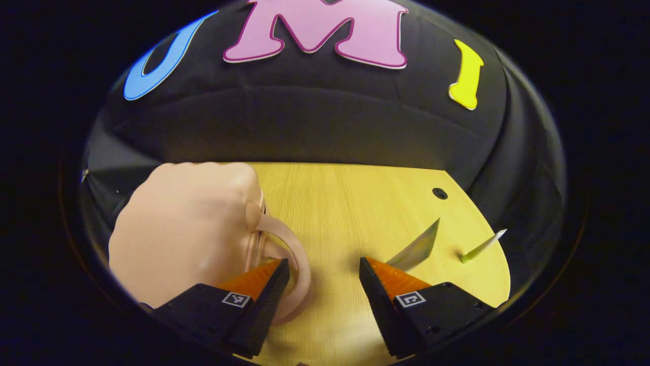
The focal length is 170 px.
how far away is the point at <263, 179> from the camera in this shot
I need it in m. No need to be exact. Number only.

0.34

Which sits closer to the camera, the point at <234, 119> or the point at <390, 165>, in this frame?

point at <234, 119>

